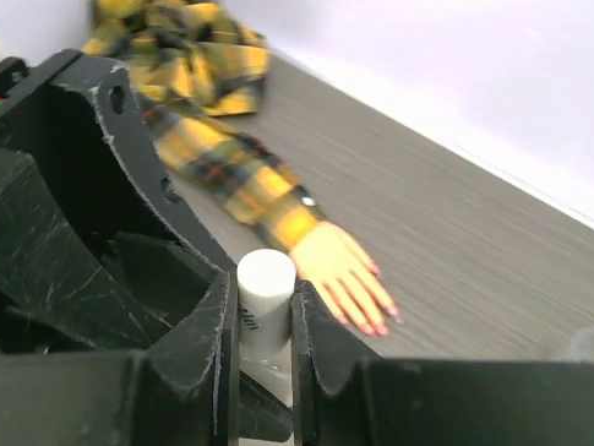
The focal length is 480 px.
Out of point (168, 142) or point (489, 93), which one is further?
point (489, 93)

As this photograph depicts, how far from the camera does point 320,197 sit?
649mm

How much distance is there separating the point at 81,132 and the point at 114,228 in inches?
1.34

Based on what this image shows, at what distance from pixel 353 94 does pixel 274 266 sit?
701mm

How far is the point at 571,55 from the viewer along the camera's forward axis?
0.612m

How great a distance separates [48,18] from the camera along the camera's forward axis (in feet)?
1.986

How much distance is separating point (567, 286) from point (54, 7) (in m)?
0.754

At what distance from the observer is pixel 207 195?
0.619 metres

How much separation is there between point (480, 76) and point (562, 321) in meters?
0.348

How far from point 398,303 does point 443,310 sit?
0.056 m

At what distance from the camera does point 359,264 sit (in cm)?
56.4

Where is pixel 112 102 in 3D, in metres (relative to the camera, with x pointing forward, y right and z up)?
(0.132, -0.052, 0.034)

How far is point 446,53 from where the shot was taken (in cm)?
69.6

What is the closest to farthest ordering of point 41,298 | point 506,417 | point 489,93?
point 506,417 → point 41,298 → point 489,93

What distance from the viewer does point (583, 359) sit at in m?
0.511

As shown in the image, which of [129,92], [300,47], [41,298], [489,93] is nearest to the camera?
[41,298]

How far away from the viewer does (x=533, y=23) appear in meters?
0.613

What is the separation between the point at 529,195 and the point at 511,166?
55 mm

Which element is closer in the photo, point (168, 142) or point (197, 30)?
point (168, 142)

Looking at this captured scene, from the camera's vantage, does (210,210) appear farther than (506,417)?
Yes

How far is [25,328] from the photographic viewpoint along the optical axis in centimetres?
11.8

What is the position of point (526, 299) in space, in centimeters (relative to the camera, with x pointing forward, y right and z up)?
(60.9, 28.8, -9.6)

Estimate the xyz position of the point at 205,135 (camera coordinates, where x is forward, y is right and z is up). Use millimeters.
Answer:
(618, -119, 113)
